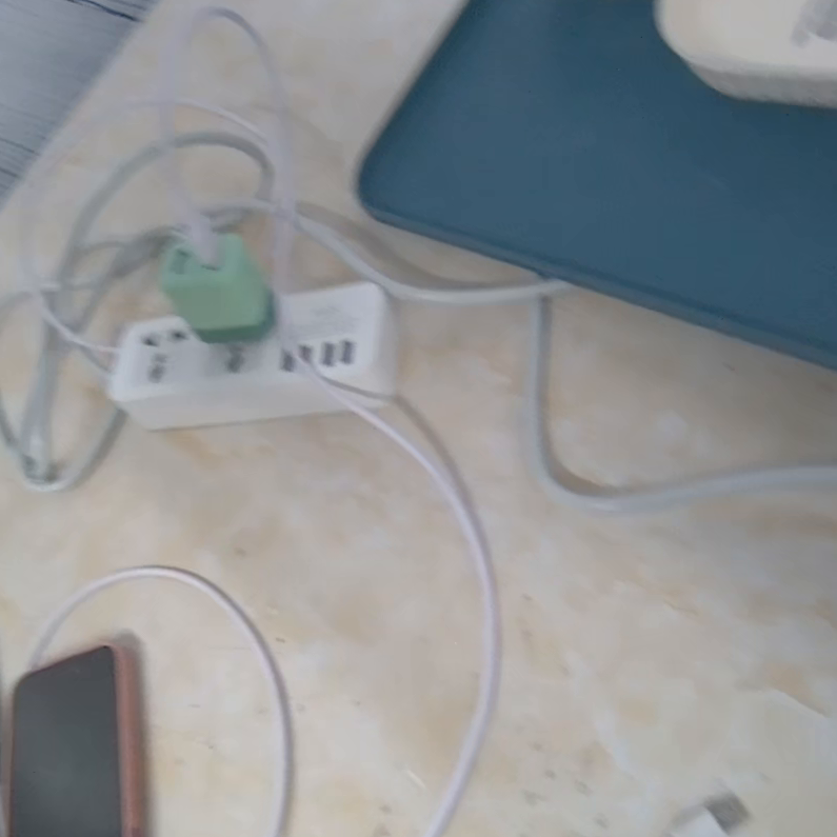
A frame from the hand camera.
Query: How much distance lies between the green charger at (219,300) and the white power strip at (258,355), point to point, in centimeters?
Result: 3.4
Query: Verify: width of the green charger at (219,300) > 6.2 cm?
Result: no
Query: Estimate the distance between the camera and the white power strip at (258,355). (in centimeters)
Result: 35.3
